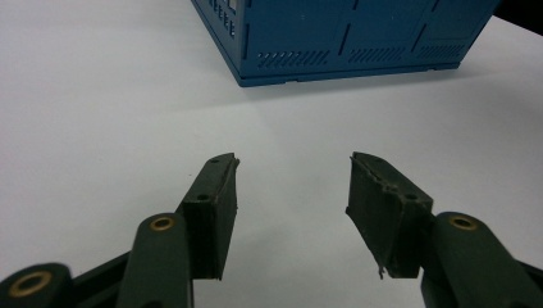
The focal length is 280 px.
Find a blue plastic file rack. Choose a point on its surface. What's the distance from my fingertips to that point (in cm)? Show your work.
Where the fingertips would meet: pixel (294, 172), depth ≈ 11.4 cm
Blue plastic file rack: pixel (286, 40), depth ≈ 20.3 cm
Forward = object depth - fingertip depth = 20.3 - 11.4 = 8.9 cm
Right of the fingertips ≈ 0.1 cm
Down from the fingertips ≈ -9.1 cm
Distance = √(forward² + right² + down²) = √(8.9² + 0.1² + (-9.1)²) = 12.7 cm
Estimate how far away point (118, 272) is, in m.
0.062
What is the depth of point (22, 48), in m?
0.208
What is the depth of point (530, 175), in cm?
19.4
